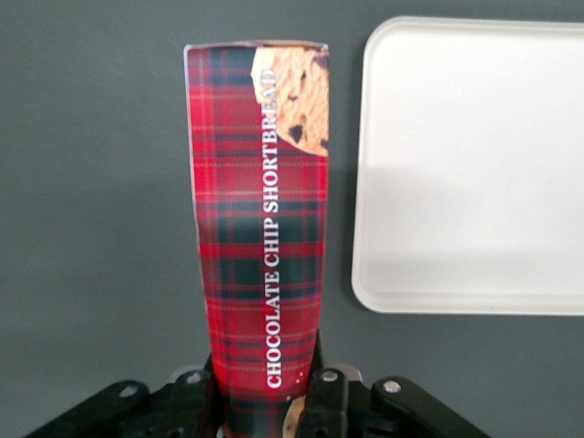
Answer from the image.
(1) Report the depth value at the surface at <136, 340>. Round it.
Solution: 0.35m.
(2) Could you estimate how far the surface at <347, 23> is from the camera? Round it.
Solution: Roughly 0.31m from the viewpoint.
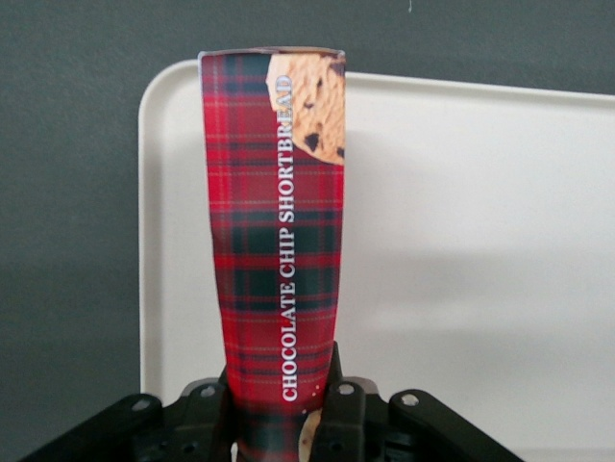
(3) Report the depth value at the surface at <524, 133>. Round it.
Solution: 0.24m.
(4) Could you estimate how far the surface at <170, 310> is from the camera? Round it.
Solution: Roughly 0.24m from the viewpoint.
